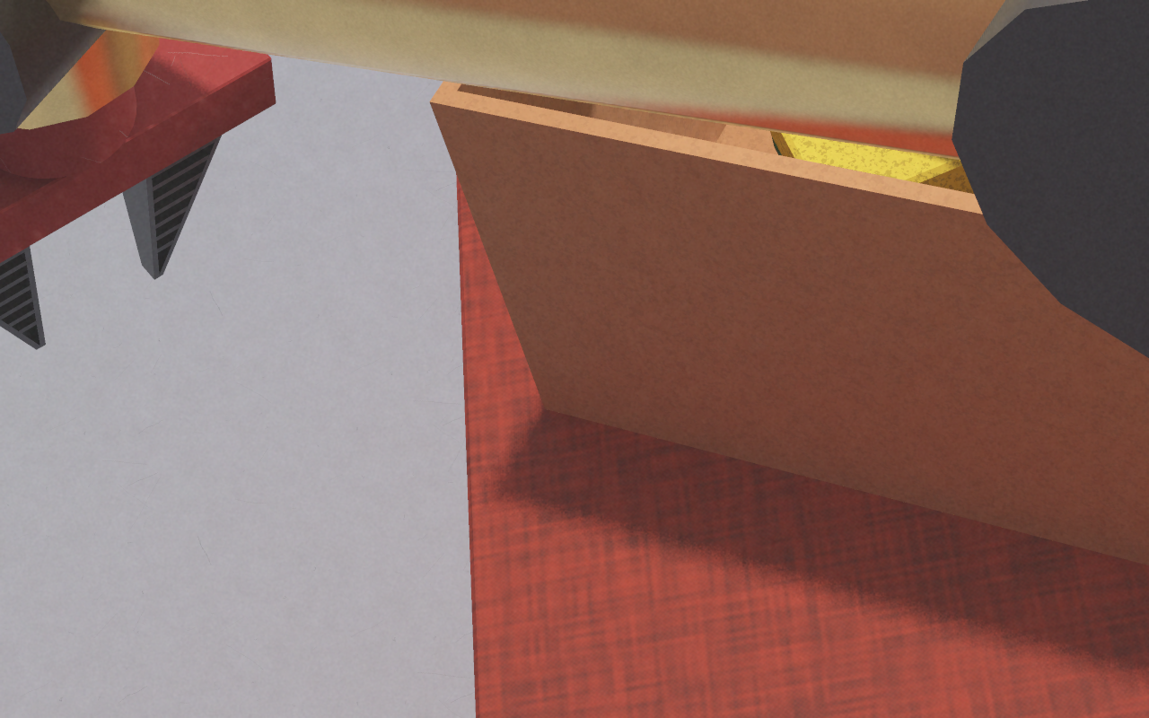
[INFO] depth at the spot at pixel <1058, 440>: 88 centimetres
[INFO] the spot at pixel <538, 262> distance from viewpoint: 94 centimetres
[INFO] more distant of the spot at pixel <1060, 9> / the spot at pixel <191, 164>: The spot at pixel <191, 164>
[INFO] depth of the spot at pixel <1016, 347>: 85 centimetres
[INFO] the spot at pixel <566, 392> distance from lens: 101 centimetres
